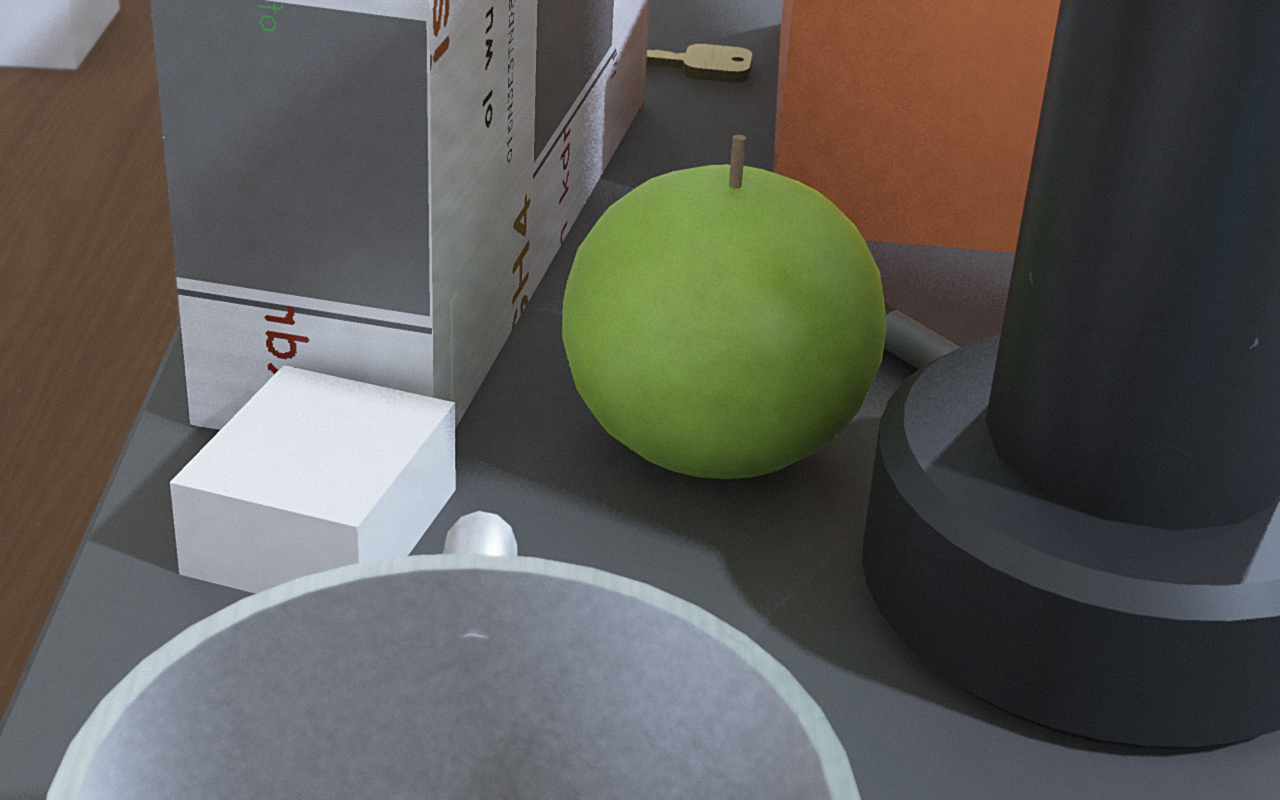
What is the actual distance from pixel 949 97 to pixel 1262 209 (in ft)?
0.590

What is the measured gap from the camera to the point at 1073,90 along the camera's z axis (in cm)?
28.5

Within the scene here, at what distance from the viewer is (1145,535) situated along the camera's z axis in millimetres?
305

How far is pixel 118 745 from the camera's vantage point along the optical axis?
198mm

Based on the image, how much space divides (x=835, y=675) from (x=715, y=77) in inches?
10.83

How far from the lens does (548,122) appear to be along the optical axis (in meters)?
0.424

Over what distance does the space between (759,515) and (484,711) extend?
139 mm

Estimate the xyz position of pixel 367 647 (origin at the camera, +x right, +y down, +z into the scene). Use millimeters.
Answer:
(-34, 30, 225)

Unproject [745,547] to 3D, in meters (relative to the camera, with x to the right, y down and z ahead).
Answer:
(0.020, 0.029, 0.355)

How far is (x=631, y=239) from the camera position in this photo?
0.348 meters

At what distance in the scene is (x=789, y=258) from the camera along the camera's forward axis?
342mm

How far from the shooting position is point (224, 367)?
371 millimetres

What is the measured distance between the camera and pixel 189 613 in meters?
0.330

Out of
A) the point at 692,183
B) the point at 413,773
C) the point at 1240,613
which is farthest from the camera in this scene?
the point at 692,183

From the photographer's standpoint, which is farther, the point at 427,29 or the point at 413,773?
the point at 427,29

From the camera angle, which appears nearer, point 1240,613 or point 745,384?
point 1240,613

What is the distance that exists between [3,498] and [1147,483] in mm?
1320
